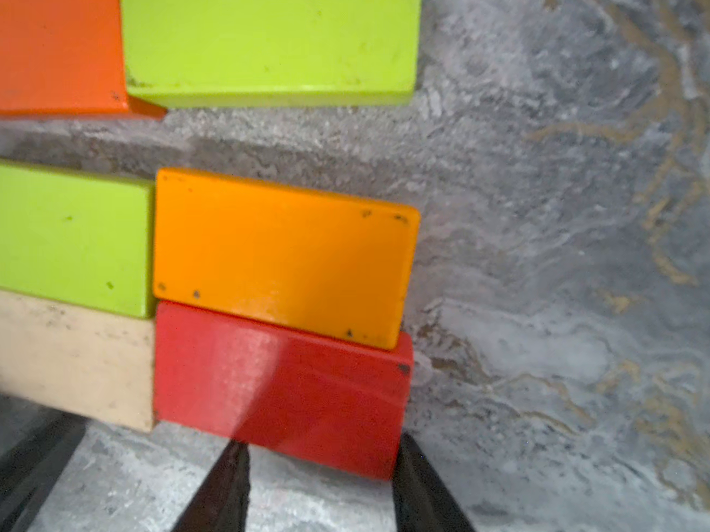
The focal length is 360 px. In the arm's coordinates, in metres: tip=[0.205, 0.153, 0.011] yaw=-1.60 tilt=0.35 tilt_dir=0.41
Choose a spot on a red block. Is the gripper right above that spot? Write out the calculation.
Red block: pixel (281, 383)
Where the gripper would land: (328, 443)
Gap right in the image: about -0.009 m
Gap up in the image: about 0.025 m
Image right, in the arm's axes = (cos(yaw), sin(yaw)) = (cos(-1.60), sin(-1.60)) = (-0.029, -1.000)
Image up, in the arm's axes = (-sin(yaw), cos(yaw)) = (1.000, -0.029)
Move = gap right * image right + gap up * image up = -0.009 * (-0.029, -1.000) + 0.025 * (1.000, -0.029) = (0.025, 0.008) m
Target = tip + move = (0.205, 0.153) + (0.025, 0.008) = (0.230, 0.161) m
Length of the move = sqrt(0.025^2 + 0.008^2) = 0.026 m
Lined up (within 0.02 m)? 0.026 >= 0.02, so no
